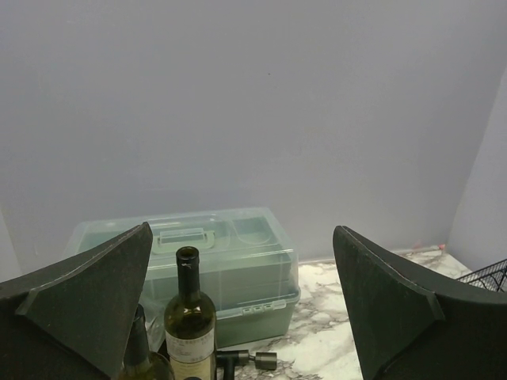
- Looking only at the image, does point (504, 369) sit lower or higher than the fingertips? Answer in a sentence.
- Point (504, 369) is lower in the image.
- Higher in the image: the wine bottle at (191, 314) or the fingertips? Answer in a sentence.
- The fingertips are higher in the image.
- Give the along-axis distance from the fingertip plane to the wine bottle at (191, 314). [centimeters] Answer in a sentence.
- The wine bottle at (191, 314) is 6.1 cm ahead.
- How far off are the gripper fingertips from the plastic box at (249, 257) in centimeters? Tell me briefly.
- 40.0 cm away.
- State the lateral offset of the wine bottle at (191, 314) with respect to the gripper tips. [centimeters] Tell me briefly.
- Just about 8.0 cm left.
